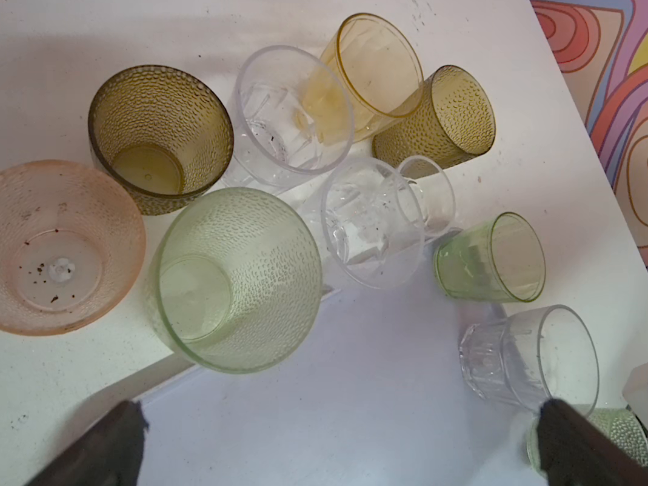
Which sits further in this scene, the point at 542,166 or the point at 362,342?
the point at 542,166

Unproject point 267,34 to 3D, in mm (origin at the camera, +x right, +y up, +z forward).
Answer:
(-52, 179, 358)

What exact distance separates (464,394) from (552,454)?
32.4cm

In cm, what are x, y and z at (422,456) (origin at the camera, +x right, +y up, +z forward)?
(8.3, -16.4, 35.6)

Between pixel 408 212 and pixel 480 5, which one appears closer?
pixel 408 212

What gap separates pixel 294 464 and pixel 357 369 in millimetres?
77

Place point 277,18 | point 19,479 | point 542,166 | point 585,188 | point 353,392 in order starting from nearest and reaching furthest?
point 19,479 < point 353,392 < point 277,18 < point 542,166 < point 585,188

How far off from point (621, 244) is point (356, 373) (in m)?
0.520

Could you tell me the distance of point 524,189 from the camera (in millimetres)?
513

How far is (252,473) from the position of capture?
287 millimetres

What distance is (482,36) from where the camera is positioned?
53.8 cm

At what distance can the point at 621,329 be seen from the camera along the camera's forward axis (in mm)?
560

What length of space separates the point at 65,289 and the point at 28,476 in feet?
0.294

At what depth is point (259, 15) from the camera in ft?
1.176

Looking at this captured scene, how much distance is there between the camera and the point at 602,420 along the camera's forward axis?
14.31 inches

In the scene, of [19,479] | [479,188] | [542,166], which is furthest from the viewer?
[542,166]

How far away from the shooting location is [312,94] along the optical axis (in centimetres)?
28.8

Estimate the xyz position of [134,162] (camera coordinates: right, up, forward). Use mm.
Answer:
(-128, 53, 278)

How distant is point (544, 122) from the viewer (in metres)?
0.572

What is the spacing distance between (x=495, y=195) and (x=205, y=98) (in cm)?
37.0

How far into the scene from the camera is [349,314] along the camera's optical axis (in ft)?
1.134

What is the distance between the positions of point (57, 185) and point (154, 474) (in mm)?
165
